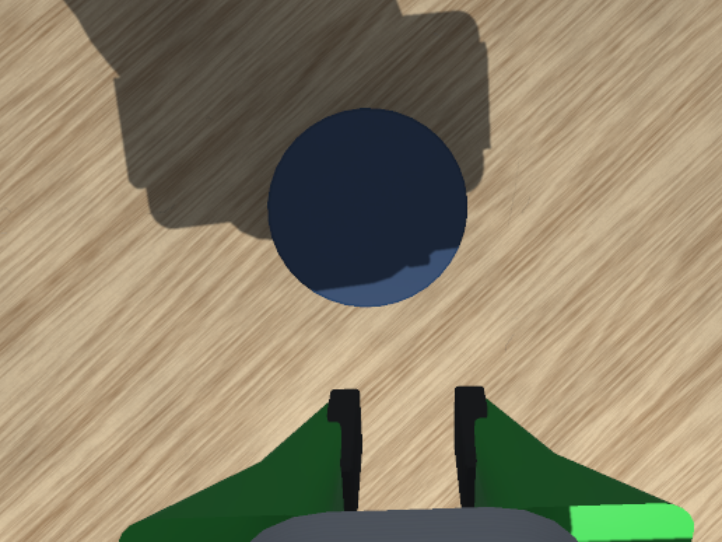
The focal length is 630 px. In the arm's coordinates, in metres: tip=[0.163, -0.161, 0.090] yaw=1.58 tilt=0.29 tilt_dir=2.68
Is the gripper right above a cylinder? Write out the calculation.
Cylinder: at (367, 207)
Going straight down, the gripper lands at: (377, 325)
Offset right in the image ~ -0.004 m
Offset up in the image ~ 0.040 m
Image right, in the arm's axes = (cos(yaw), sin(yaw)) = (cos(1.58), sin(1.58)) = (-0.009, 1.000)
Image up, in the arm's axes = (-sin(yaw), cos(yaw)) = (-1.000, -0.009)
Move = offset right * image right + offset up * image up = -0.004 * (-0.009, 1.000) + 0.040 * (-1.000, -0.009) = (-0.040, -0.004) m
New position = tip + move = (0.163, -0.161) + (-0.040, -0.004) = (0.123, -0.165) m
Length of the move = sqrt((-0.040)**2 + (-0.004)**2) = 0.040 m
Lined up (within 0.02 m)? 0.040 >= 0.02, so no
